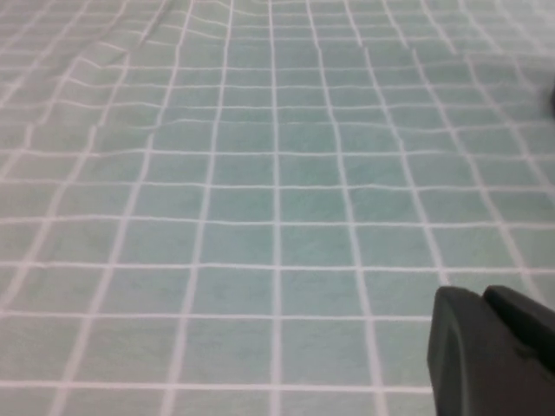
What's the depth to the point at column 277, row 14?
62.0 centimeters.
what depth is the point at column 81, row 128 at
41.7 centimeters.
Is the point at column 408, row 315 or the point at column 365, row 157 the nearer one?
The point at column 408, row 315.
